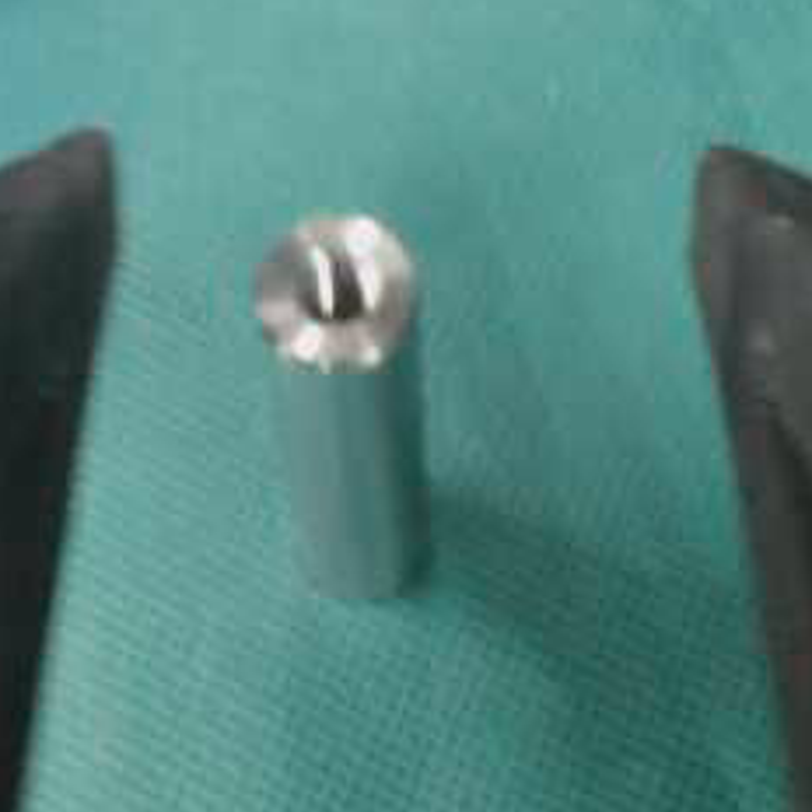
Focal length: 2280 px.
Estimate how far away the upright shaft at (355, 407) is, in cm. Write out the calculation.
True size ~ 1.1 cm
Opposite edges: (279, 411), (422, 404)
Apparent size = sqrt((422 - 279)**2 + (411 - 404)**2) = 143 px
Distance from the camera = focal length * true size / apparent size = 2280 * 1.1 / 143 = 17.5 cm
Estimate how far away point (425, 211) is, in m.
0.217
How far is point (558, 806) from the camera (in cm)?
18.7
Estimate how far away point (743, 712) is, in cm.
19.1
